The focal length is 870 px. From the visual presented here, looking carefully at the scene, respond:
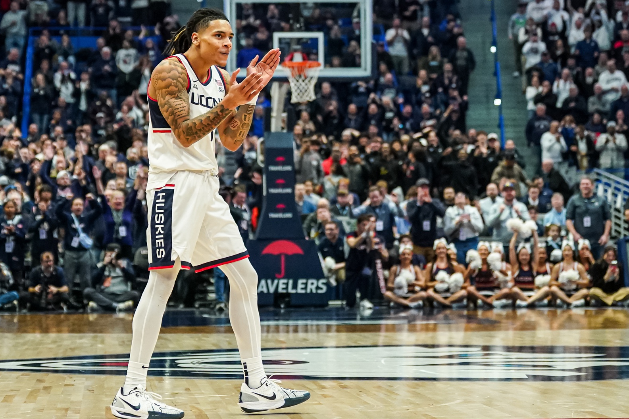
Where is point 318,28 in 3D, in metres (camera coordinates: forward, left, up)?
(14.50, -0.07, 3.02)

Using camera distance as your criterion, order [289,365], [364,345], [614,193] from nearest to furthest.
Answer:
[289,365] → [364,345] → [614,193]

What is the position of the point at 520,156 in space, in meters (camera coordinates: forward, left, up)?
(18.39, -4.36, 1.13)

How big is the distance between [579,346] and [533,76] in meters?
12.6

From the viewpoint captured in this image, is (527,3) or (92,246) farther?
(527,3)

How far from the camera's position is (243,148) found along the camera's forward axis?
1703 centimetres

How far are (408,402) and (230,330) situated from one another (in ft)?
16.9

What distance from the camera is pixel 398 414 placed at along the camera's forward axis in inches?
187

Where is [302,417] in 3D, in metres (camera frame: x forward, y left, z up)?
(4.72, 0.07, -1.13)

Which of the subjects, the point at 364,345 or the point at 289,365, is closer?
the point at 289,365

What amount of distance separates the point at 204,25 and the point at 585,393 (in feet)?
10.6

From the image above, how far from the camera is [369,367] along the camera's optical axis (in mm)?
6787

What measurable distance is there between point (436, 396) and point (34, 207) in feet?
34.5

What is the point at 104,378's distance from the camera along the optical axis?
6.20 m

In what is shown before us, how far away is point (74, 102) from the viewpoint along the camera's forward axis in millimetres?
19344

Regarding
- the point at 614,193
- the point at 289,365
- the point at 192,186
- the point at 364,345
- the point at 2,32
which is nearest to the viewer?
the point at 192,186

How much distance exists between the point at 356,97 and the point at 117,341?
11.2 m

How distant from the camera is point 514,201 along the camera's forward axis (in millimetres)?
15409

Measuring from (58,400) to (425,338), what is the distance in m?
4.76

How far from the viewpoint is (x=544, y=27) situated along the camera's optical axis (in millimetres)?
20987

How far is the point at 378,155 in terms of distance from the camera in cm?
1644

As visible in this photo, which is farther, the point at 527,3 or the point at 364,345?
the point at 527,3

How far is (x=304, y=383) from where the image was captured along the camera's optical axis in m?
5.91
